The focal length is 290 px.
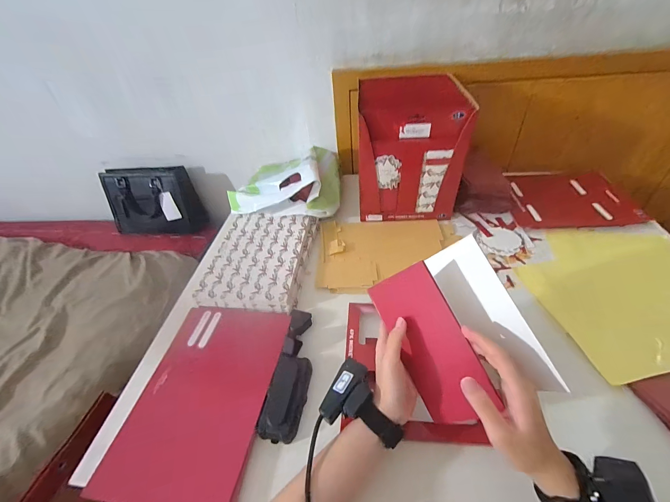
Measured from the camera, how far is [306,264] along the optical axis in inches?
23.16

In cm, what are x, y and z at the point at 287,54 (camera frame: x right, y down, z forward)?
(-11.7, -48.5, 72.4)

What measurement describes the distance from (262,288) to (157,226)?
24.41 inches

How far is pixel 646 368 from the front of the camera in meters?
0.382

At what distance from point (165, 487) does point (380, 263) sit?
474 mm

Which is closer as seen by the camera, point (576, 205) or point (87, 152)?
point (576, 205)

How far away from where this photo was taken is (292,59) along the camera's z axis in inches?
28.65

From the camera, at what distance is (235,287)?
1.725 ft

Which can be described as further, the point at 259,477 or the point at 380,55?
the point at 380,55

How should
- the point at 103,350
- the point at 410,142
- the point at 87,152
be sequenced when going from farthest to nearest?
the point at 87,152 → the point at 103,350 → the point at 410,142

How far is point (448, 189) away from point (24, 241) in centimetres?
123.8

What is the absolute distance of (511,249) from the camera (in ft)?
1.884

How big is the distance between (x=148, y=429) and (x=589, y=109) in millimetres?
1128

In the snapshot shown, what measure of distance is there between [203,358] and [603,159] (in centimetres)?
108.2

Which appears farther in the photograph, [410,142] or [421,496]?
[410,142]

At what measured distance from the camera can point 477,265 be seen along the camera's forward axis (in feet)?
1.051

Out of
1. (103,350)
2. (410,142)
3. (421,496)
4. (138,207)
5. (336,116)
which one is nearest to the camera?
(421,496)

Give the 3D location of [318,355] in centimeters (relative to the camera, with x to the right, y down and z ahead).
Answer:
(-2.5, 16.3, 45.9)

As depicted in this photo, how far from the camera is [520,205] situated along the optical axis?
0.659m

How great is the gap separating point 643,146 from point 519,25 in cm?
45.8

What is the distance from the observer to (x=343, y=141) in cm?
76.6

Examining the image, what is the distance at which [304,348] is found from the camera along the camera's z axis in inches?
18.31

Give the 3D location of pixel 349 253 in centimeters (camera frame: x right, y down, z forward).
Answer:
(2.9, 0.6, 59.4)
